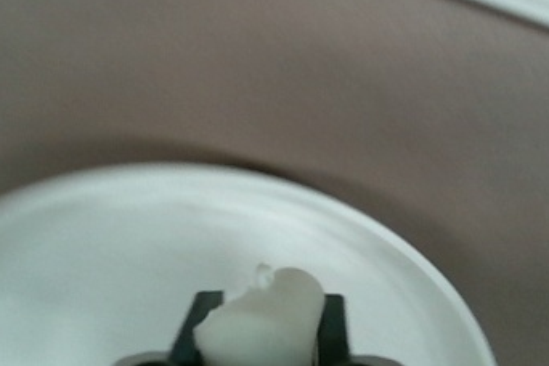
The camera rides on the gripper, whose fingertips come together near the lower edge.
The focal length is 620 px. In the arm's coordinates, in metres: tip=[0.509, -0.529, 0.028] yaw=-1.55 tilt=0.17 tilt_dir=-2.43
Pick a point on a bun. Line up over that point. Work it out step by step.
Bun: pixel (262, 363)
Going straight down, the gripper lands at: (267, 354)
Gap right in the picture ≈ -0.003 m
Gap up in the picture ≈ 0.023 m
Picture right, in the arm's axes = (cos(yaw), sin(yaw)) = (cos(-1.55), sin(-1.55)) = (0.021, -1.000)
Picture up, in the arm's axes = (-sin(yaw), cos(yaw)) = (1.000, 0.021)
Move = gap right × picture right + gap up × picture up = -0.003 × (0.021, -1.000) + 0.023 × (1.000, 0.021) = (0.023, 0.003) m
Target = tip + move = (0.509, -0.529) + (0.023, 0.003) = (0.532, -0.526) m
Length of the move = √(0.023² + 0.003²) = 0.023 m
Lined up before moving (within 0.02 m)? 0.023 ≥ 0.02, so no
